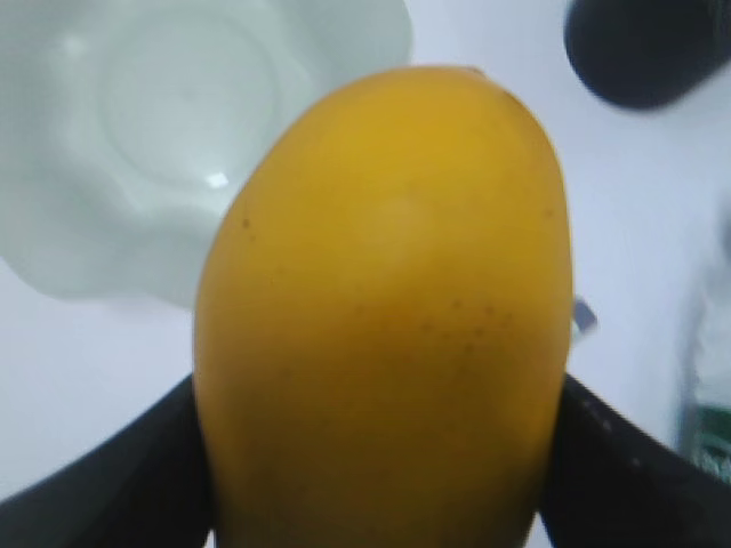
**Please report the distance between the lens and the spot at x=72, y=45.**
roughly 27.8 cm

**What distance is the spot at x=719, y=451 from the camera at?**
roughly 24.1 cm

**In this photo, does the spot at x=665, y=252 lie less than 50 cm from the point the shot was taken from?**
yep

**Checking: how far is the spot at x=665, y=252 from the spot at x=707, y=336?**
roughly 4.7 cm

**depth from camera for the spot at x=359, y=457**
roughly 8.3 cm

